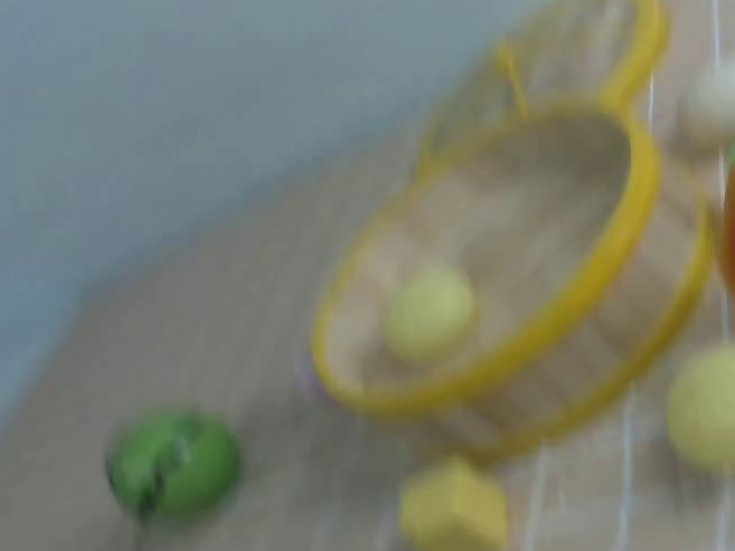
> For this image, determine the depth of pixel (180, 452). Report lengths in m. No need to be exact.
0.62 m.
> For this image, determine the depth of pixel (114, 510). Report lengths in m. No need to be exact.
0.78 m.
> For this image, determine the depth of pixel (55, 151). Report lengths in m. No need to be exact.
1.00 m.
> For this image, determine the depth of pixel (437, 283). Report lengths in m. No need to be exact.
0.53 m.
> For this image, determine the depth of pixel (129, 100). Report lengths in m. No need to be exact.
0.94 m.
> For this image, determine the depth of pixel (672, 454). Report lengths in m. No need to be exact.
0.39 m.
